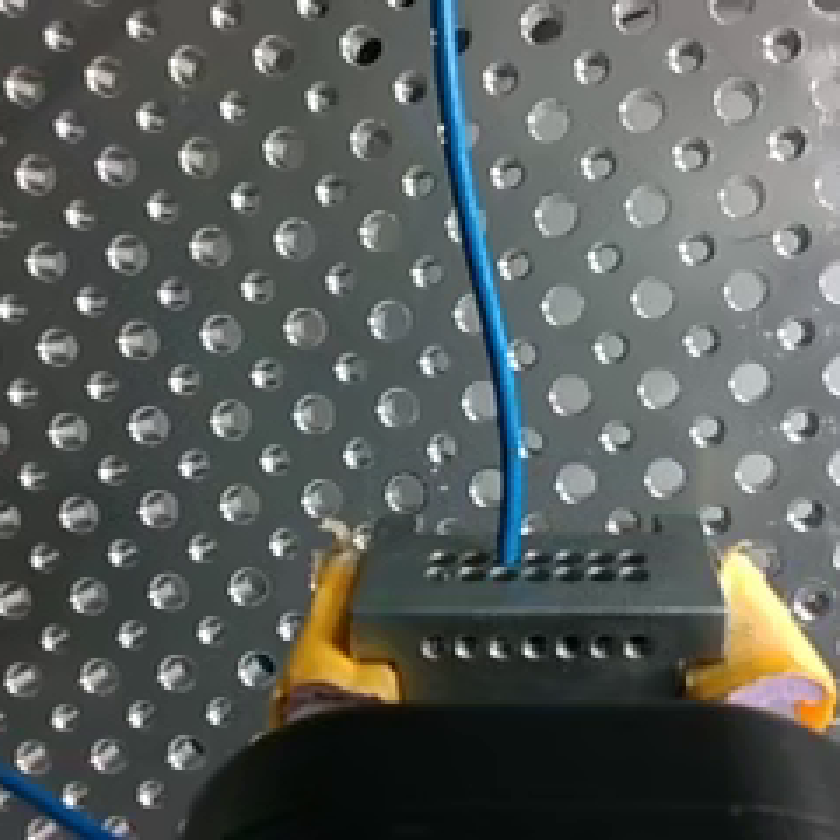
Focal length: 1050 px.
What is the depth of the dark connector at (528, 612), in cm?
11.6
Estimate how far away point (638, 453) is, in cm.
23.7
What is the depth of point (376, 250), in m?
0.240
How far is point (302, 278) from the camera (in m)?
0.241
